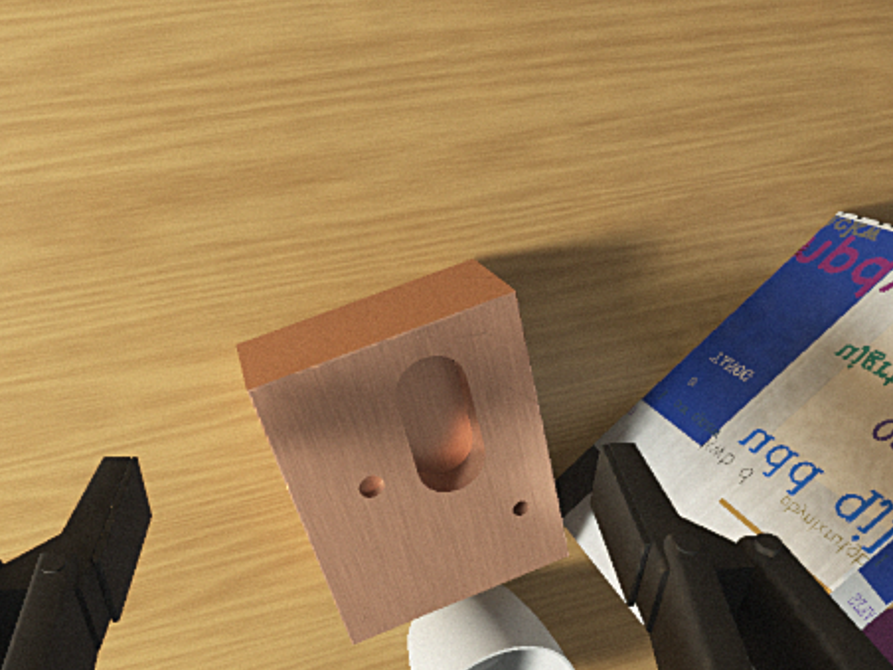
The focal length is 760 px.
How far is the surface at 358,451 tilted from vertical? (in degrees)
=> 90 deg
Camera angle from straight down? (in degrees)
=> 29 deg
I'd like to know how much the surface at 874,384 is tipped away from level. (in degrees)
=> 90 deg
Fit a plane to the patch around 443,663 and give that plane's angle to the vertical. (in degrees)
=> 2 deg
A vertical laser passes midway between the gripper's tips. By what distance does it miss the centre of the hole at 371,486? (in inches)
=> 1 inch
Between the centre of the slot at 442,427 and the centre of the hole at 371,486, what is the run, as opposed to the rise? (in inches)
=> 1 inch
